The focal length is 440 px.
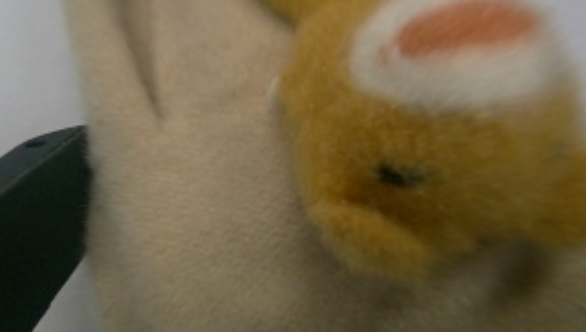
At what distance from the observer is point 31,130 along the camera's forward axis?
112 mm

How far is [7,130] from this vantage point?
112 millimetres

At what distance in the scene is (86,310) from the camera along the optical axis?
0.294ft

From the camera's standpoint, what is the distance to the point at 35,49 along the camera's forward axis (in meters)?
0.118

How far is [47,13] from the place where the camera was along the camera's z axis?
0.118 m

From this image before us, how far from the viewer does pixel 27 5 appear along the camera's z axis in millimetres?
121
